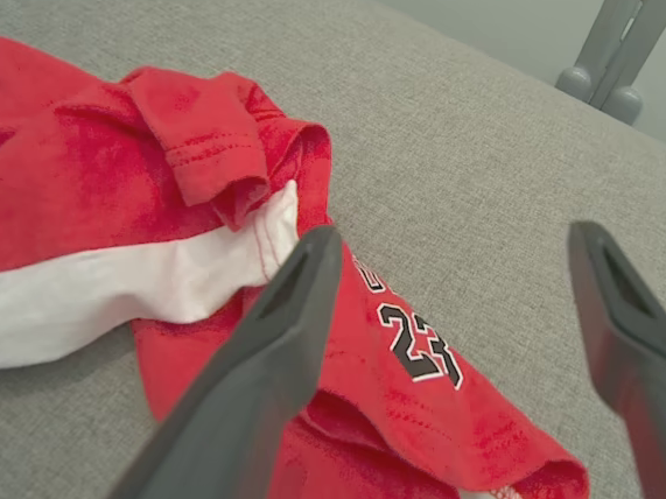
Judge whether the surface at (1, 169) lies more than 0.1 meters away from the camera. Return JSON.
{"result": true}
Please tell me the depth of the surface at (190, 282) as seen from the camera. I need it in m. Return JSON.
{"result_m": 0.206}
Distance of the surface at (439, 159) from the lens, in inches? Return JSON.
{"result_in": 11.6}
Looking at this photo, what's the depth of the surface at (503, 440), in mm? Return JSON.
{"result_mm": 183}
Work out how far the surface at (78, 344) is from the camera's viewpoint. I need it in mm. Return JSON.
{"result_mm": 197}
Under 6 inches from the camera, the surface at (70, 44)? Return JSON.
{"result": false}
